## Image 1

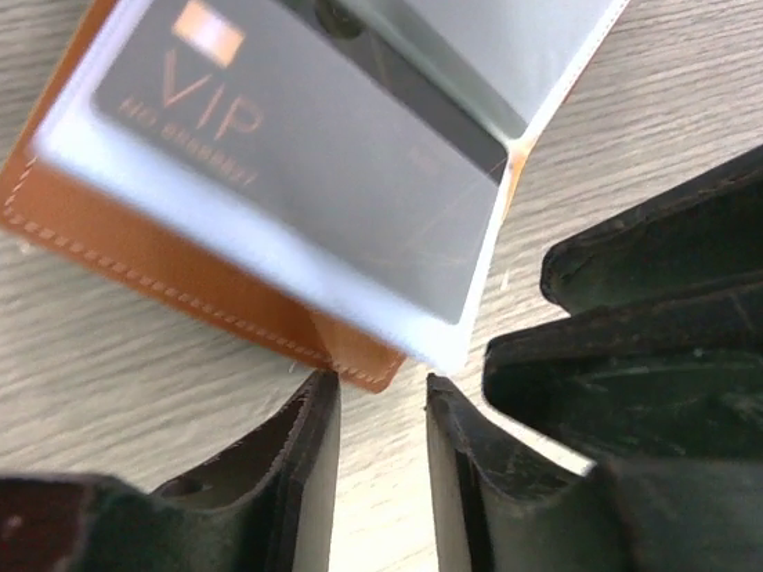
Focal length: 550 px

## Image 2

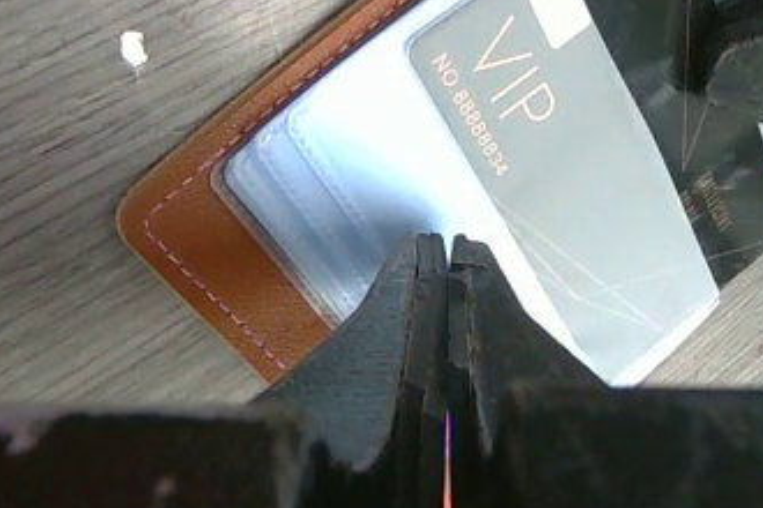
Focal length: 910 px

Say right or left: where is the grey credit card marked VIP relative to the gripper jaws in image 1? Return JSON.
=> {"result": "left"}
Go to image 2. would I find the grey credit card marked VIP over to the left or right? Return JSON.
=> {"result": "right"}
